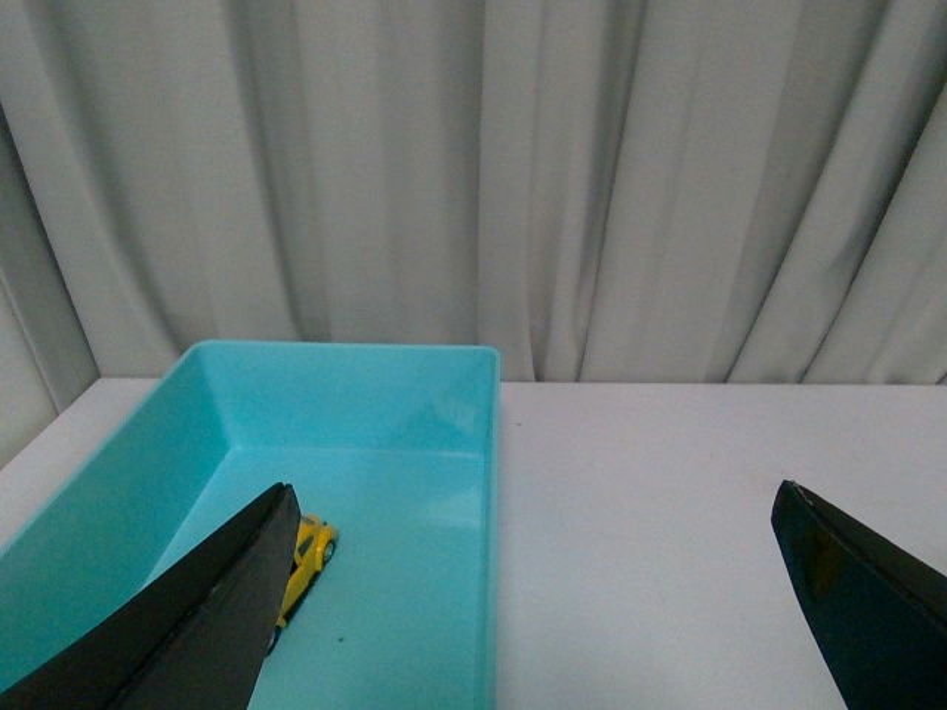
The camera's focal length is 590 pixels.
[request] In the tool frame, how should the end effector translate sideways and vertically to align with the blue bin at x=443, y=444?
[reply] left: 3.3 centimeters / down: 23.1 centimeters
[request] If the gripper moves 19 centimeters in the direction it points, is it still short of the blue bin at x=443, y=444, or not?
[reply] yep
